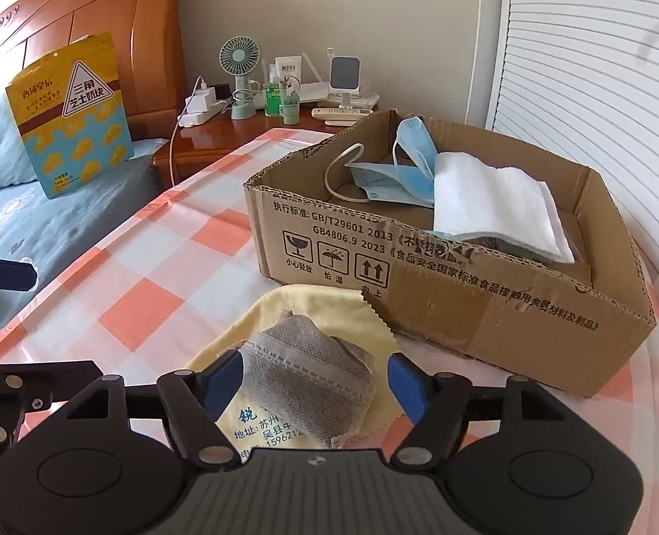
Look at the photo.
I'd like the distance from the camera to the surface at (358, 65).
I'd estimate 63.7 cm.
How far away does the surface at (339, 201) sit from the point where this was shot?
That's 29.6 cm.
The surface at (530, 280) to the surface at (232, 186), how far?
Straight line: 31.6 cm.
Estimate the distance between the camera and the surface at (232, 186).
36.0 cm or so.
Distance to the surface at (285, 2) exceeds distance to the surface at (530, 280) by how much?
By about 56.6 cm.
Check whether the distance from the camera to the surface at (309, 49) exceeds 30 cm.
yes
